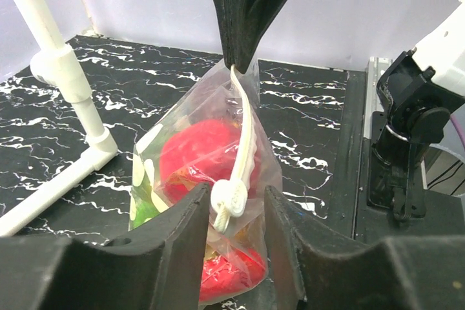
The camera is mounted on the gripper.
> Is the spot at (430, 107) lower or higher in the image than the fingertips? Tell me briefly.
In the image, the spot at (430, 107) appears higher than the fingertips.
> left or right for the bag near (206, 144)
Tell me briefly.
Confirmed: left.
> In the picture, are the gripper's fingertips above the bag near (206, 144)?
No.
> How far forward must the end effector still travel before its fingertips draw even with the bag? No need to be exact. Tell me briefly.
Looks like 0.04 m.
